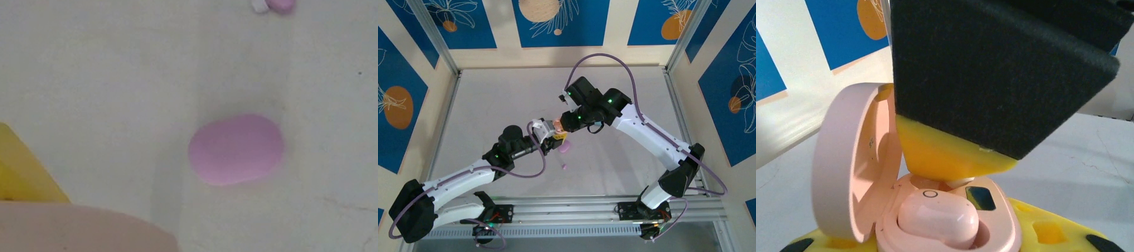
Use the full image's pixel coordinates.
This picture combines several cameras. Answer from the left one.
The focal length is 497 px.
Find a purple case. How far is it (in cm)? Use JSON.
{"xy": [236, 148], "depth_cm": 30.8}
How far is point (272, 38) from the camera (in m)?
0.329
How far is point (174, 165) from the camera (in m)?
0.344
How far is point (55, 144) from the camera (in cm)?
36.8
